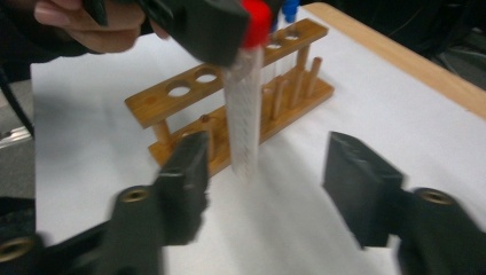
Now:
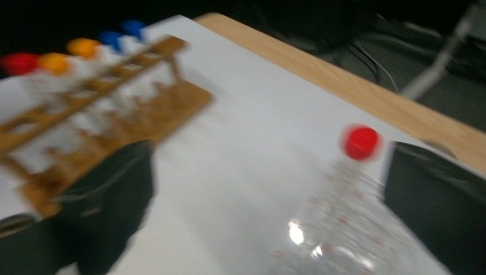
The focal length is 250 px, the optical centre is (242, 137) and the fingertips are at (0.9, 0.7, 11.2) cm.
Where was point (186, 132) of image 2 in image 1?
[306, 123]
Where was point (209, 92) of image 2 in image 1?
[330, 85]
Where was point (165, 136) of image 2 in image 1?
[287, 124]
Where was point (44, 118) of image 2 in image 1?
[195, 85]
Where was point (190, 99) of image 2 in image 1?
[312, 89]
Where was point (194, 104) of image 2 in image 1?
[316, 96]
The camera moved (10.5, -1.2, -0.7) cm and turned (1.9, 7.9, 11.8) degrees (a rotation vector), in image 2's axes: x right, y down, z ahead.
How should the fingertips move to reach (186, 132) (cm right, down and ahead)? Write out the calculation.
In image 1: (306, 123)
Lens distortion: small
Without the rotation = (306, 123) rotated by (-1.9, -7.9, -11.8) degrees = (267, 123)
Disparity in x = 267 − 186 = 81 px
Pixels from centre = 267 − 242 = 25 px
Depth = (focal length × move right − pixels from centre × move ahead) / disparity = (250 × 10.5 − 25 × (-0.7)) / 81 = (2625 − (-17.5)) / 81 = 2642.5 / 81 = 32.6 cm
Right of the camera = (x − centre x) × depth / focal length = (186 − 242) × 32.6 / 250 = -7.3 cm
Down from the camera = (y − centre y) × depth / focal length = (132 − 137) × 32.6 / 250 = -0.7 cm
From the fingertips = (right, down, depth) − fingertips = (-7.3, -0.7, 32.6) − (0.9, 0.7, 11.2) = (-8.2, -1.4, 21.4) cm
Between the fingers? no
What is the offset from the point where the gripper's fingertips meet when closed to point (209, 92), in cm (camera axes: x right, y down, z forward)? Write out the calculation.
In image 1: (330, 85)
Lens distortion: small
Without the rotation = (330, 85) rotated by (-1.9, -7.9, -11.8) degrees = (282, 82)
Disparity in x = 282 − 209 = 73 px
Pixels from centre = 282 − 242 = 40 px
Depth = (focal length × move right − pixels from centre × move ahead) / disparity = (250 × 10.5 − 40 × (-0.7)) / 73 = (2625 − (-28)) / 73 = 2653 / 73 = 36.3 cm
Right of the camera = (x − centre x) × depth / focal length = (209 − 242) × 36.3 / 250 = -4.8 cm
Down from the camera = (y − centre y) × depth / focal length = (92 − 137) × 36.3 / 250 = -6.5 cm
From the fingertips = (right, down, depth) − fingertips = (-4.8, -6.5, 36.3) − (0.9, 0.7, 11.2) = (-5.7, -7.2, 25.1) cm
Between the fingers? no
